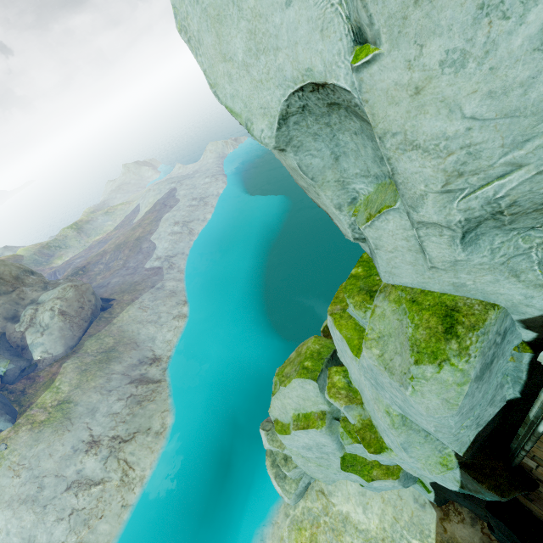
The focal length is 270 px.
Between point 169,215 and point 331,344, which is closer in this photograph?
point 331,344

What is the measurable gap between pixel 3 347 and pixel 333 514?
1141 inches

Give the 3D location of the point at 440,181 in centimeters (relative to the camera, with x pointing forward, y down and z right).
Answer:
(214, -71, 134)

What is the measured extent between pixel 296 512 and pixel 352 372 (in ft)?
41.3

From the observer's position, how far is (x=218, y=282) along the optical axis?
3462 centimetres

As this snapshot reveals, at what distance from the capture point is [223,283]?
34062 mm

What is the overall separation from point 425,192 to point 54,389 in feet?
99.7

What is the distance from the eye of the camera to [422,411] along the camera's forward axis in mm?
3953

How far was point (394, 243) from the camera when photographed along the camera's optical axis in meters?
3.55

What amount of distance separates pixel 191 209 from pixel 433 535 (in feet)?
153

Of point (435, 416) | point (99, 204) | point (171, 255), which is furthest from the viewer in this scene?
point (99, 204)

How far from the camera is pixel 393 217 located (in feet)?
10.6

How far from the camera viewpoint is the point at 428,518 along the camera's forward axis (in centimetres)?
1095

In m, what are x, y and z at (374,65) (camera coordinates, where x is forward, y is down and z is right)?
(1.81, -1.37, 0.69)

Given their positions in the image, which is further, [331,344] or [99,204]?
[99,204]

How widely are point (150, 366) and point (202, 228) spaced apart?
937 inches

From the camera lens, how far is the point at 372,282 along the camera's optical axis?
5633mm

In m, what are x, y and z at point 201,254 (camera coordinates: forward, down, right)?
(40.25, -2.45, -10.38)

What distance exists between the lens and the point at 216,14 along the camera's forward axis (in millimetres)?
2607

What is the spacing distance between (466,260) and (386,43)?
235 cm

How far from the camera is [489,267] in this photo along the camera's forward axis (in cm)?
305

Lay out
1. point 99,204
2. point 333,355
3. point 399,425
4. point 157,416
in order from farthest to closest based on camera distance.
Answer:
point 99,204 → point 157,416 → point 333,355 → point 399,425

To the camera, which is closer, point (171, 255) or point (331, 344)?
point (331, 344)
